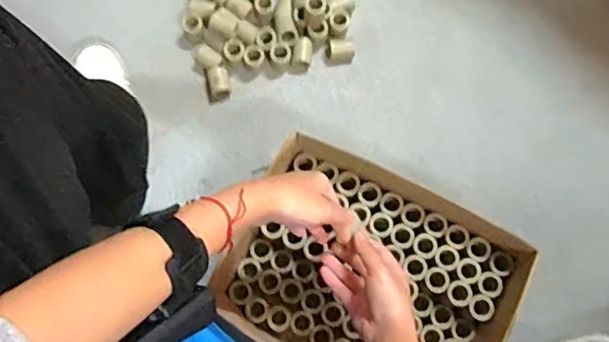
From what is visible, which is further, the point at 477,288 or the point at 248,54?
the point at 248,54

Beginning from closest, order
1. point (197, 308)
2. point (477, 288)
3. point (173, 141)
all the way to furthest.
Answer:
point (197, 308), point (477, 288), point (173, 141)

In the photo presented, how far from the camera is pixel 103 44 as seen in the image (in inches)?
29.04

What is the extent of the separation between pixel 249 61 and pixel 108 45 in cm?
19.2

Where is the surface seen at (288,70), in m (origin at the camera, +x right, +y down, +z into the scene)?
(-0.022, -0.141, 0.769)

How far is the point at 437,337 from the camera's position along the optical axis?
643 mm

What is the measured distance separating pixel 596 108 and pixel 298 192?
0.52m

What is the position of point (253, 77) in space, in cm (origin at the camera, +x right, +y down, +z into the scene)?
(-7.2, -13.1, 76.3)

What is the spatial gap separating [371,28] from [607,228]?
41.6 cm

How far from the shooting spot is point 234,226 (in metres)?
0.39

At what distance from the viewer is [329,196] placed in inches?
19.28

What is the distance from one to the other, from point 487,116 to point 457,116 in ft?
0.14

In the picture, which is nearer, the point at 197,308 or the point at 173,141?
the point at 197,308

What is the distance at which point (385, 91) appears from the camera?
77.5cm

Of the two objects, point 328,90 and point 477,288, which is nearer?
point 477,288

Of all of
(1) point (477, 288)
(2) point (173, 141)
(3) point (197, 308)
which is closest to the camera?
(3) point (197, 308)

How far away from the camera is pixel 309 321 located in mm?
653

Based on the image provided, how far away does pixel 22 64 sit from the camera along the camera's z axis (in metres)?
0.37

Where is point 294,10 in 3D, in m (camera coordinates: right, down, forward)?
(-0.014, -0.222, 0.755)

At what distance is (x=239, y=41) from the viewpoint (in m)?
0.74

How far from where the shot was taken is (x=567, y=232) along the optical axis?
71.8cm

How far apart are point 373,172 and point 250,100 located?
0.21 m

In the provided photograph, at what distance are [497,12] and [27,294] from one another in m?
0.73
